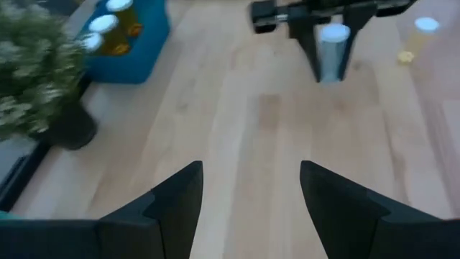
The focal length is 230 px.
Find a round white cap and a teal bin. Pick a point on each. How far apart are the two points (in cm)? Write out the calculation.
Round white cap: pixel (104, 22), depth ≈ 40.3 cm
Teal bin: pixel (126, 68), depth ≈ 37.4 cm
Gap across the image ≈ 10.4 cm
Depth gap = 40.3 − 37.4 = 2.9 cm
Total distance = √(gap across the image² + depth gap²) = √(10.4² + 2.9²) = 10.8 cm
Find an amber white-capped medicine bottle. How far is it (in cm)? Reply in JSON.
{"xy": [427, 24], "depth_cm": 30.4}
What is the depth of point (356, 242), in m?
0.07
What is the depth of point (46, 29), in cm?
23.4
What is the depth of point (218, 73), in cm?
39.7
